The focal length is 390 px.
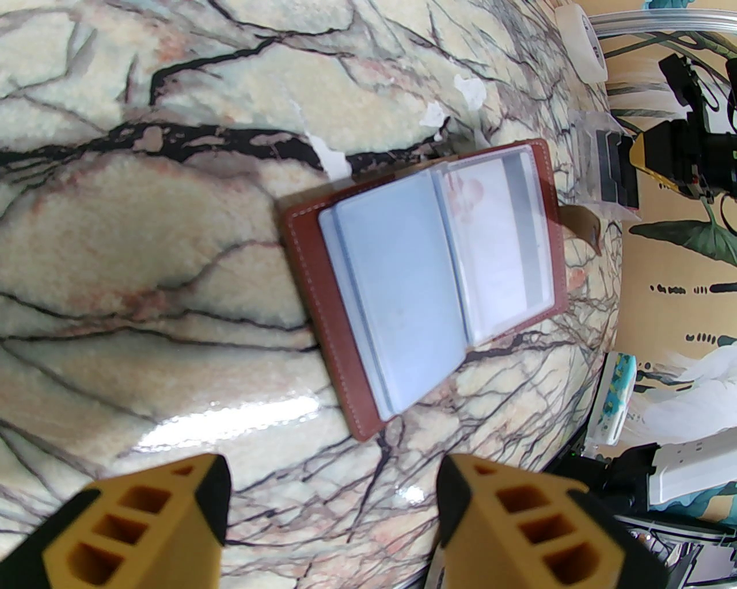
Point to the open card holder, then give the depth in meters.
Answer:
[420, 280], 0.162 meters

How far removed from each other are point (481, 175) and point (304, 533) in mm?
190

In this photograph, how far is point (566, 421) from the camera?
0.374 m

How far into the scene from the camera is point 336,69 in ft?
0.463

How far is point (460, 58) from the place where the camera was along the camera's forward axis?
0.192 m

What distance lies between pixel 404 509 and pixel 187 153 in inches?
8.29

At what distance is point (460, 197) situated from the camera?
0.172m

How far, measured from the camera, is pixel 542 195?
17.8cm

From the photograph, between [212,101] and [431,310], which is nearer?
[212,101]

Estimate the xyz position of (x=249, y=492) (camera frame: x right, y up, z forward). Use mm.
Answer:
(-33, -82, 132)

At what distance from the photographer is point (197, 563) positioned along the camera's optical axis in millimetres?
61

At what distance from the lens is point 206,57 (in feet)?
0.358

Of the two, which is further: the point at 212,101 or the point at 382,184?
the point at 382,184

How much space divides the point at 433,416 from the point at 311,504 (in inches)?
3.29

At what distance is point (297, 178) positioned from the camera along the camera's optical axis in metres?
0.135

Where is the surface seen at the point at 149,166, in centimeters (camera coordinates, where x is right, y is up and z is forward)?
(-5.6, 3.6, 10.4)

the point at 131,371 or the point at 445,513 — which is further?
the point at 131,371

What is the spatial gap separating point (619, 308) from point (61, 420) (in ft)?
2.579
